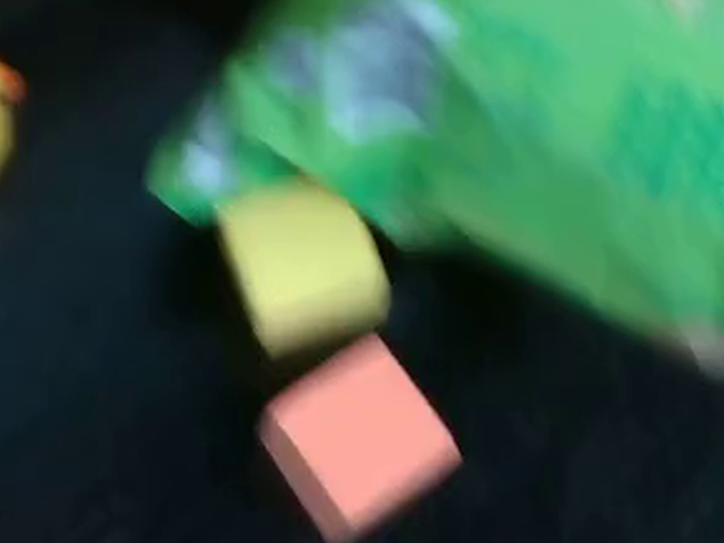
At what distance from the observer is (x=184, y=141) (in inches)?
17.57

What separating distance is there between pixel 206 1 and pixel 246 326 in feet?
0.356

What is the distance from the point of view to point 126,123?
1.480 feet

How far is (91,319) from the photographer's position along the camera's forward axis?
428mm

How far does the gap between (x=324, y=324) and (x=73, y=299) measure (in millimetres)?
72

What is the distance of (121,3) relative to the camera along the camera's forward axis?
0.466 metres

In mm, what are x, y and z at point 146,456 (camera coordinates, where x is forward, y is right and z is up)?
(417, -59, -51)

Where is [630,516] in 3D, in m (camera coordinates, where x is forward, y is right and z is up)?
(0.430, 0.074, -0.068)

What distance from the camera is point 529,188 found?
1.243ft

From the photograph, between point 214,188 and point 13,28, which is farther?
point 13,28

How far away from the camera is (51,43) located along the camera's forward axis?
0.458 m

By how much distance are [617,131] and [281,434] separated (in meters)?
0.119

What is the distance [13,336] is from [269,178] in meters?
0.084

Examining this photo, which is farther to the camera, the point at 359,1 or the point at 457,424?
the point at 457,424

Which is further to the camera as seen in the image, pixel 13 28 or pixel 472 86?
pixel 13 28

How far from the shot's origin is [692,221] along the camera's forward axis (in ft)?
1.186

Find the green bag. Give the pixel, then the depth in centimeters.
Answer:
[612,131], 36.7 centimeters

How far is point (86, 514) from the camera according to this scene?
41.0 centimetres
